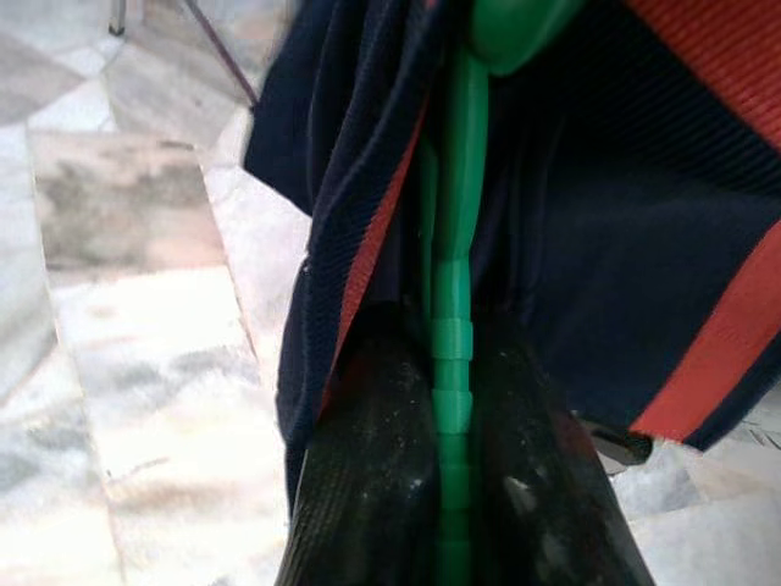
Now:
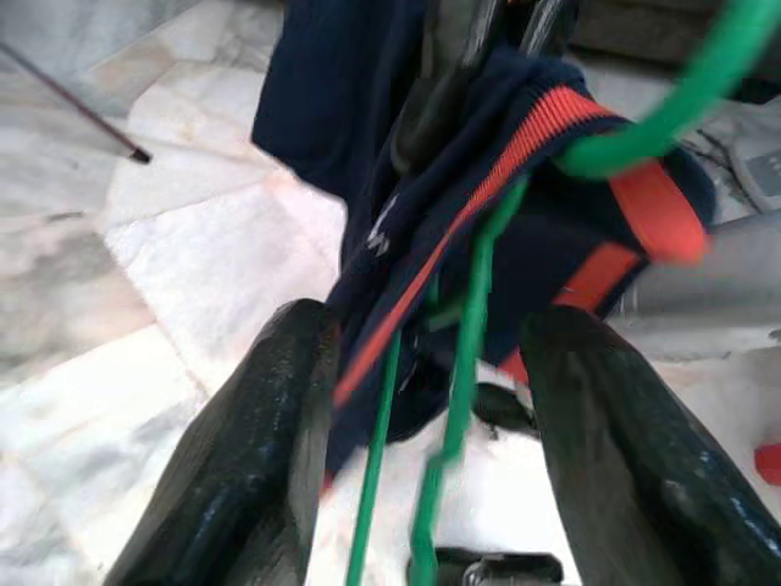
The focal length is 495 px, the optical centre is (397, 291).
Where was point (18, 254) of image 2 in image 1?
[127, 168]
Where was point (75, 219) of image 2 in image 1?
[184, 150]
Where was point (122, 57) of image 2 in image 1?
[269, 18]
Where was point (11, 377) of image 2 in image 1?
[87, 275]
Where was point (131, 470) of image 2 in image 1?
[163, 393]
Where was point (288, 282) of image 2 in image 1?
hidden
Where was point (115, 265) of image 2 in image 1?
[206, 201]
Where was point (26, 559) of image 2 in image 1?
[49, 443]
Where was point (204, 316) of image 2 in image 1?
[271, 272]
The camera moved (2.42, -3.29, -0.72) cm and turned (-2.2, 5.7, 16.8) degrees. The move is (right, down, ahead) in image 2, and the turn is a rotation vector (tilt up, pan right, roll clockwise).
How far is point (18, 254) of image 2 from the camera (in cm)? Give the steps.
Match in image 1: (127, 168)
Lens distortion: small
With the camera's turn undone = (127, 168) rotated by (2.2, -5.7, -16.8) degrees = (28, 236)
Disparity in y = 236 - 254 = -18 px
Pixels from centre = 236 - 291 = -55 px
Depth = (focal length · move down - pixels from centre · move ahead) / disparity = (495 · (-3.29) - (-55) · (-0.72)) / (-18) = (-1628.55 - 39.6) / (-18) = -1668.15 / (-18) = 92.7 cm
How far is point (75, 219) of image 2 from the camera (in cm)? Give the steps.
Match in image 1: (184, 150)
Lens distortion: small
With the camera's turn undone = (184, 150) rotated by (2.2, -5.7, -16.8) degrees = (84, 201)
Disparity in y = 201 - 219 = -18 px
Pixels from centre = 201 - 291 = -90 px
Depth = (focal length · move down - pixels from centre · move ahead) / disparity = (495 · (-3.29) - (-90) · (-0.72)) / (-18) = (-1628.55 - 64.8) / (-18) = -1693.35 / (-18) = 94.1 cm
